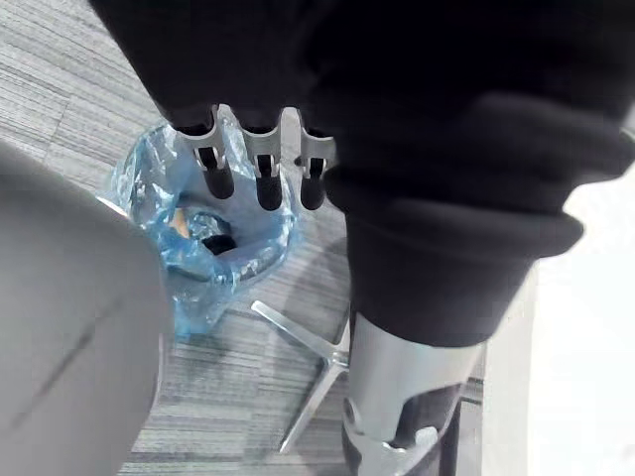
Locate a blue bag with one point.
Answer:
(203,253)

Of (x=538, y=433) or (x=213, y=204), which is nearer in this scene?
(x=538, y=433)

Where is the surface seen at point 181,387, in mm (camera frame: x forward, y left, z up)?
(562, 266, -261)

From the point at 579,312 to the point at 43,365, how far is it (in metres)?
0.229

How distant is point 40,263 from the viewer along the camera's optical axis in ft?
0.351

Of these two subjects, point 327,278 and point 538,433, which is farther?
point 327,278

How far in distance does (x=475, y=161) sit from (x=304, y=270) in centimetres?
66.7

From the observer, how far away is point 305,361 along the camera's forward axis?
69.3cm

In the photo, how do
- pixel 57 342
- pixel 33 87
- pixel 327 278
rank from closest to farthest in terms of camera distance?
pixel 57 342 → pixel 33 87 → pixel 327 278

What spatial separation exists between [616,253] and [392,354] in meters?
0.156

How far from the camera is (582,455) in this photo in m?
0.133

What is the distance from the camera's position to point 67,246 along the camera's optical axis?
119mm

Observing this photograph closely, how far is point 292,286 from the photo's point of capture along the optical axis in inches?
27.26

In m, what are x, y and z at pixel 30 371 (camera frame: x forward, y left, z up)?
(0.100, 0.098, -0.042)

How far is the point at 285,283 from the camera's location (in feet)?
2.247

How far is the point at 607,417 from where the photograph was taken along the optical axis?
0.436 ft

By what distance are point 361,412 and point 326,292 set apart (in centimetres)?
65.4

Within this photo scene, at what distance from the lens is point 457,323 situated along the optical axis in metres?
0.065
